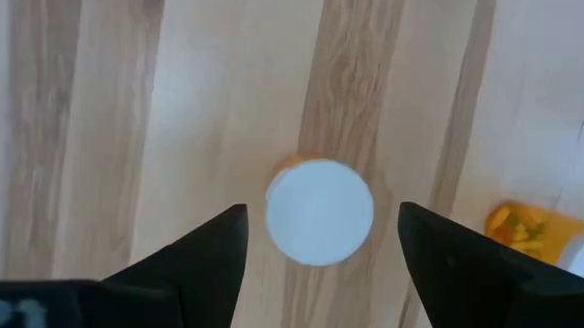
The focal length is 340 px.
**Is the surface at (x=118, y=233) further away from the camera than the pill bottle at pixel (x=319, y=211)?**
yes

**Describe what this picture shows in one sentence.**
A dark two-fingered gripper is positioned over a round white cap on a striped wooden surface, with a partly visible orange container at the right edge.

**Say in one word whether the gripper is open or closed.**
Open

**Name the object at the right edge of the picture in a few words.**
Translucent orange container, possibly a pill bottle

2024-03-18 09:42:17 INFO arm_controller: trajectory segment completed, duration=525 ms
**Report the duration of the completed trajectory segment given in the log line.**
525 ms

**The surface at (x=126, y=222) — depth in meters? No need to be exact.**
0.20 metres

